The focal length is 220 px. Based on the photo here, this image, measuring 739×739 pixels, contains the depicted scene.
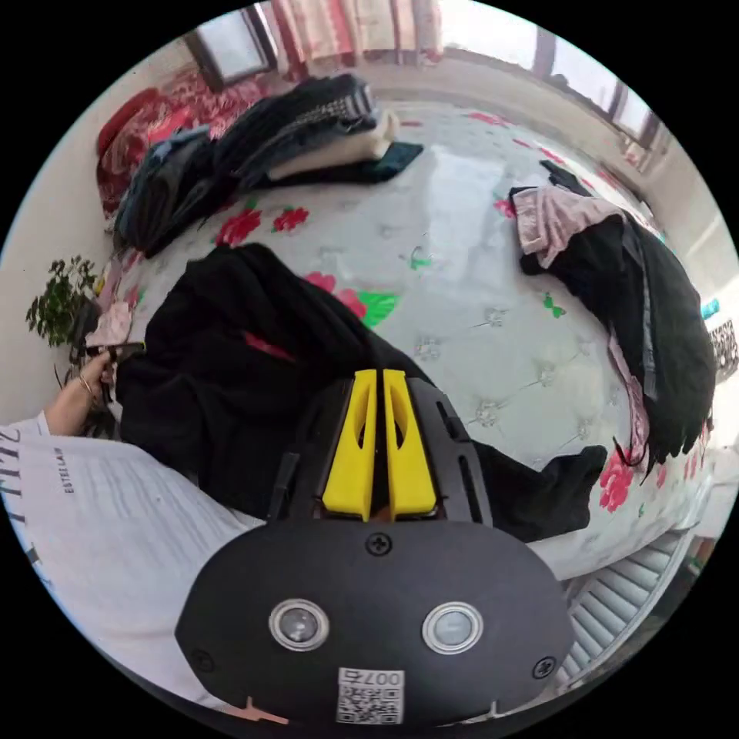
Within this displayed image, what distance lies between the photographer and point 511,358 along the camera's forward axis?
390mm

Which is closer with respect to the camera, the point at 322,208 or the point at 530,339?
the point at 530,339

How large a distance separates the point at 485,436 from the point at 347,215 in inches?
25.19

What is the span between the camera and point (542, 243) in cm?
34.3

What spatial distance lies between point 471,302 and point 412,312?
13.3 centimetres

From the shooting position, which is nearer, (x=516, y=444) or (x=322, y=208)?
(x=516, y=444)

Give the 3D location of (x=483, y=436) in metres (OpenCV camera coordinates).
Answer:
(0.211, 0.111, 0.369)

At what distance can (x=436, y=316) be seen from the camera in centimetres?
42.1

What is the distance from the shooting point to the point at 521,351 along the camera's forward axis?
15.39 inches

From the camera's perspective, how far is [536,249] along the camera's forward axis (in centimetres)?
35.7

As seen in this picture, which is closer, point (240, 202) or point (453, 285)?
point (453, 285)

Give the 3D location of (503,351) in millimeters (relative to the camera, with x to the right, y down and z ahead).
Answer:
(270, -53, 395)

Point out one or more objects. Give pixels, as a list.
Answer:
- pants (232, 369)

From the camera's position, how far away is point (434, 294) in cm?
43.1

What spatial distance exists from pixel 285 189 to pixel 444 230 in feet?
1.922

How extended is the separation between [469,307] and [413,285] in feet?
0.418

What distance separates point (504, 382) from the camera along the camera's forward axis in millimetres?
384

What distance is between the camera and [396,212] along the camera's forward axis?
1.603 feet
